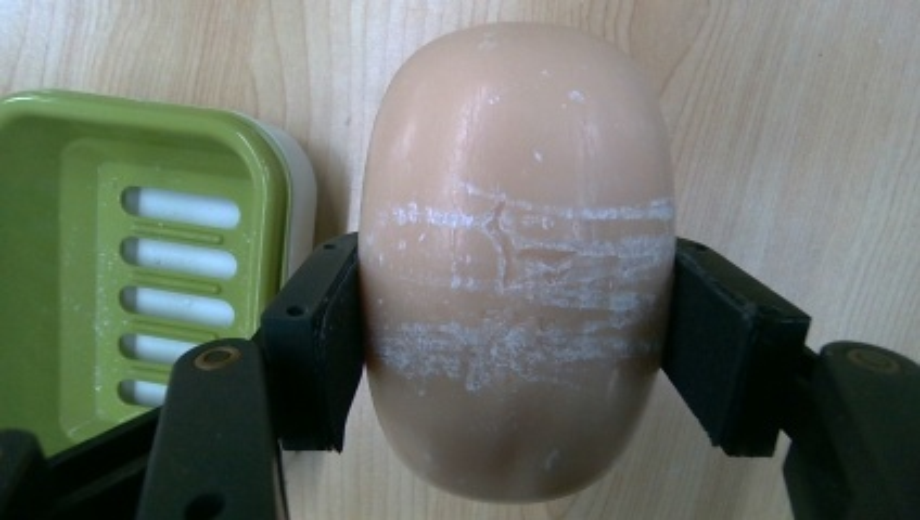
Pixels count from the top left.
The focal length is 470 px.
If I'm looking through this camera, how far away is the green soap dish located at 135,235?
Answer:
0.162m
